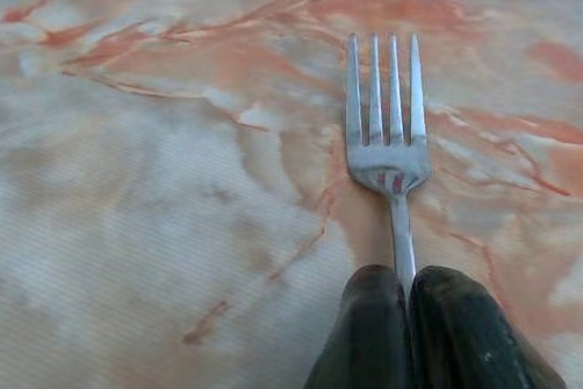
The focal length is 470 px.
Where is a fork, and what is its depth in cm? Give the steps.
Position in the image: (390, 166)
Opposite edges: (349, 168), (427, 161)
Apparent size = sqrt((427 - 349)^2 + (168 - 161)^2) = 78 px
Real size ≈ 2.2 cm
Depth = focal length * real size / apparent size = 470 * 2.2 / 78 = 13.3 cm
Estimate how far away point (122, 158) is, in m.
0.133
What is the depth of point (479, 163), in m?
0.135
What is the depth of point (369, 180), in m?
0.128
